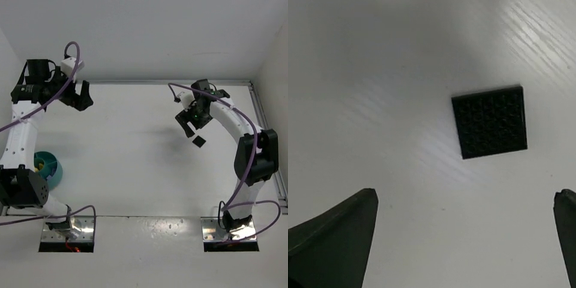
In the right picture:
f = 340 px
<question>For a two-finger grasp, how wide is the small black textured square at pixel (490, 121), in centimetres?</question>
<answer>4.7 centimetres</answer>
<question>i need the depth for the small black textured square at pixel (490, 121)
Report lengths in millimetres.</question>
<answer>233 millimetres</answer>
